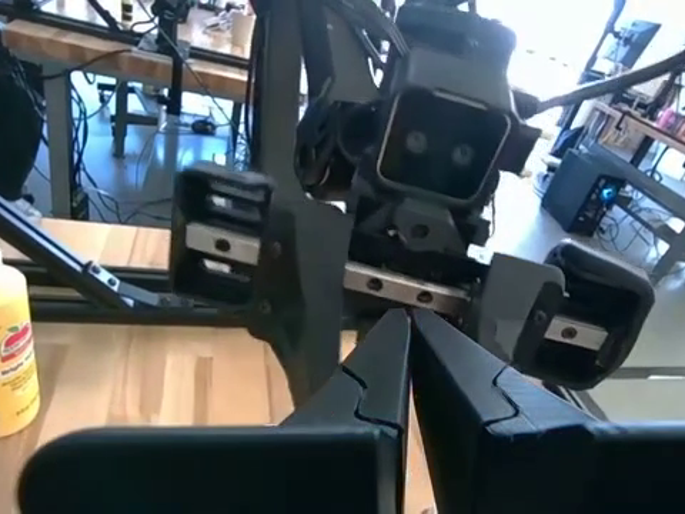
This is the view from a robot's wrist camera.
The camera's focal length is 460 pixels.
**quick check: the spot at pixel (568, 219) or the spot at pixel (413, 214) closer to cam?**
The closer one is the spot at pixel (413, 214).

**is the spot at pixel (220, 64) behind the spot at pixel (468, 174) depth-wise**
Yes.

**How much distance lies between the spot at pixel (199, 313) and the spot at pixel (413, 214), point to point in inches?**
About 15.7 inches, straight-line.

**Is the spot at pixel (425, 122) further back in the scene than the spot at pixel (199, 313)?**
No.

